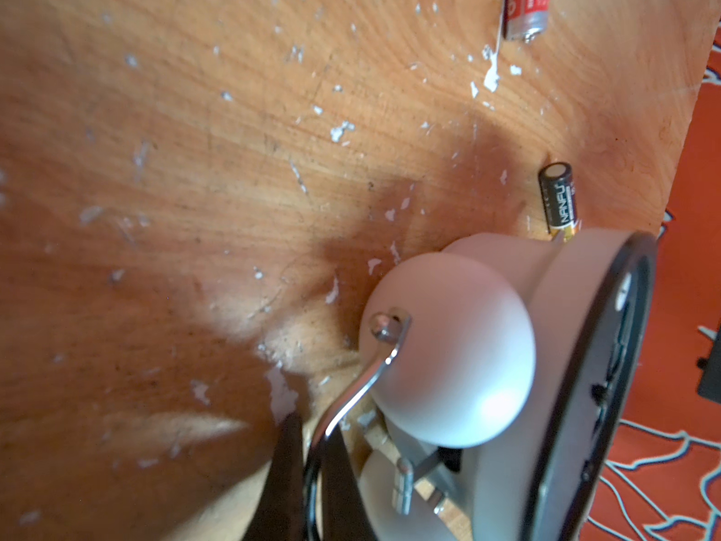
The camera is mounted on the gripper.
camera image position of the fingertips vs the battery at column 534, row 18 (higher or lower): lower
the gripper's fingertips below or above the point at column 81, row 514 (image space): above
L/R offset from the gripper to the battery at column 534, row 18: right 0.082 meters
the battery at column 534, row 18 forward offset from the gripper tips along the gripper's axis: 0.080 meters
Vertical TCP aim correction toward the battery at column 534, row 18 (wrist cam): up
